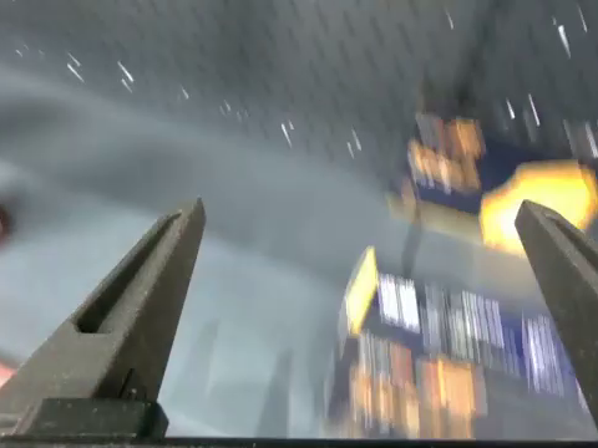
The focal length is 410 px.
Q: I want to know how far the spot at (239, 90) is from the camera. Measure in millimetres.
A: 430 mm
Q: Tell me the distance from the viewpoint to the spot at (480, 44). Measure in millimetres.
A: 325 mm
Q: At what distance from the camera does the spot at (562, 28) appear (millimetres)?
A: 296 mm
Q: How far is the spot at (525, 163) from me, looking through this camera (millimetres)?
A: 355 mm
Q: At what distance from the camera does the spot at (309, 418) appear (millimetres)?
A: 242 mm
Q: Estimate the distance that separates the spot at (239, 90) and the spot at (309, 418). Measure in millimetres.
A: 324 mm
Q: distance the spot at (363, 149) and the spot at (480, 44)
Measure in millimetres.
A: 145 mm
